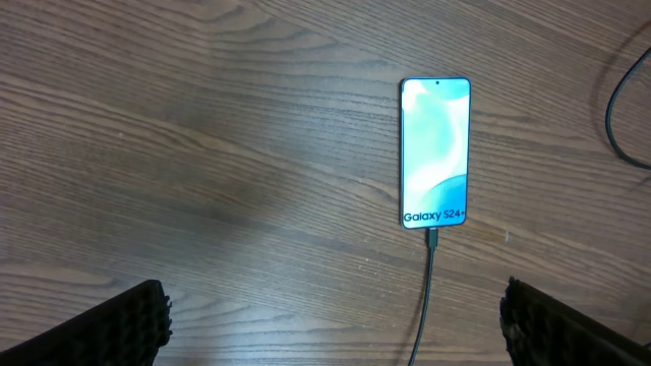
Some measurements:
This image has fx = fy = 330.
planar end effector move to the phone located at [434, 97]:
Right 0.110 metres; up 0.004 metres.
the phone located at [434, 97] forward separation from fingertips along the gripper's pointing direction:
0.269 metres.
